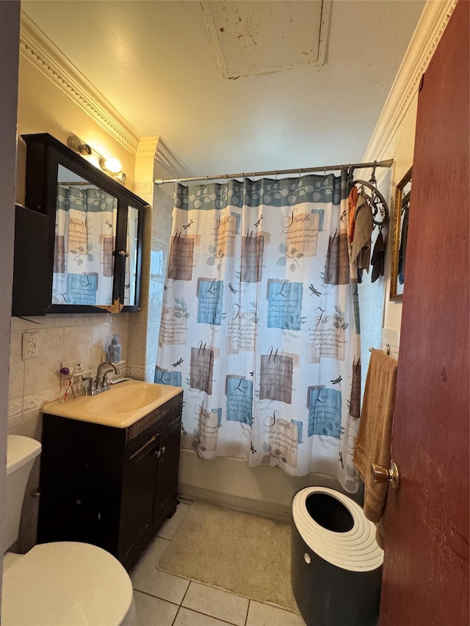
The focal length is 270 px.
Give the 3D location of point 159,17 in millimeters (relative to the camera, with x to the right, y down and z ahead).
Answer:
(-303, -1190, 1068)

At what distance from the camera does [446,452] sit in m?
0.48

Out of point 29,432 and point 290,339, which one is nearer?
point 29,432

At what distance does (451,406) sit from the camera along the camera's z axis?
1.57 feet

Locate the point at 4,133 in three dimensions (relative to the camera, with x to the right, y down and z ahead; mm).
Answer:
(-324, -253, 373)

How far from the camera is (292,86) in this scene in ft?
4.42

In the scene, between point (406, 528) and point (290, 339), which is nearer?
point (406, 528)

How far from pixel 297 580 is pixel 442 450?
1.28 metres

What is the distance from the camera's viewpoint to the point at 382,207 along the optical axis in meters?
1.46

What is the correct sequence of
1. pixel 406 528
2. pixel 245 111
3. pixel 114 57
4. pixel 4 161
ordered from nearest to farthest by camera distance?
1. pixel 4 161
2. pixel 406 528
3. pixel 114 57
4. pixel 245 111

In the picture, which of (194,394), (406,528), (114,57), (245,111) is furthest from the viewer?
(194,394)

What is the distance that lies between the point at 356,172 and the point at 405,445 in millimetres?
1961

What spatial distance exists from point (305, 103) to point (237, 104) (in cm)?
38

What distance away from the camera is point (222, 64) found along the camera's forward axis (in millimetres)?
1242

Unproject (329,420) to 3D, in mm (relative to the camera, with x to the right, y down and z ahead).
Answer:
(594, 675, 1669)

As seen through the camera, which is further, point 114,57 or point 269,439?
point 269,439

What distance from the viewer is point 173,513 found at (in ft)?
5.96

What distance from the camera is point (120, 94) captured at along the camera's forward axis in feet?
4.82

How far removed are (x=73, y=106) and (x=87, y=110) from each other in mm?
85

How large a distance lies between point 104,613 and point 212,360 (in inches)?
47.3

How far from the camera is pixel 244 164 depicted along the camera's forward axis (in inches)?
80.9

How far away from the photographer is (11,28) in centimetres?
38

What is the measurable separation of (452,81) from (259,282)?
1252 mm
